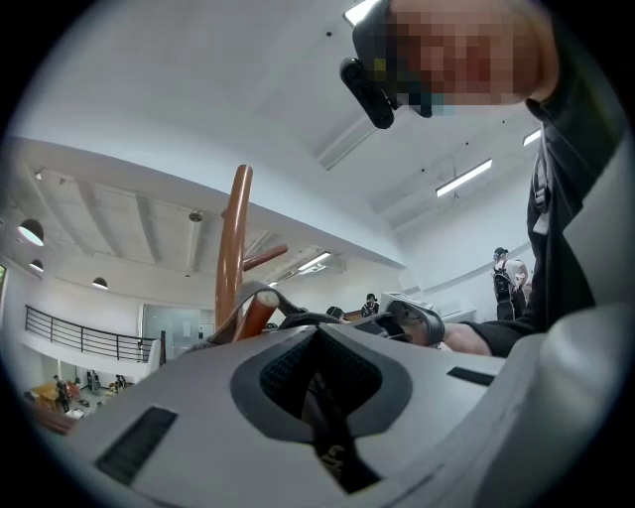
From the lens, the peg at pixel (256, 320) is about 0.1 m away.
Judging by eye, the spot at (286, 256) is 4.5 m from the camera.
The distance between the camera and the spot at (305, 219) comes out to 1.2 m.
The spot at (407, 194) has a depth from the camera of 2.7 m.
From the viewpoint of this photo, the spot at (318, 250) is 4.0 m away.
From the camera's viewpoint, the closer of the spot at (218, 290) and the spot at (280, 271) is the spot at (218, 290).
distance from the peg at pixel (256, 320) to the spot at (286, 256) is roughly 4.5 m
